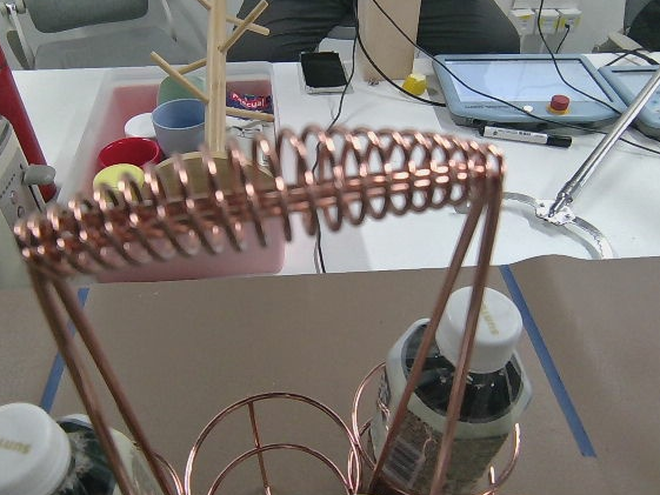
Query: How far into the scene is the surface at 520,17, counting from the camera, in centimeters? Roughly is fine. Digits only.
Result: 223
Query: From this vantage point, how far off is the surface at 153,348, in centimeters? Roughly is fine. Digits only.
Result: 46
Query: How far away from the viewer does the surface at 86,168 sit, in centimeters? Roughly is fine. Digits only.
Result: 63
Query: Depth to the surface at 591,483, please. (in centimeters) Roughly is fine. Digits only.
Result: 39
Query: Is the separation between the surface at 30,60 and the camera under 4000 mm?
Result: yes
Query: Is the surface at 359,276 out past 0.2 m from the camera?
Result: yes
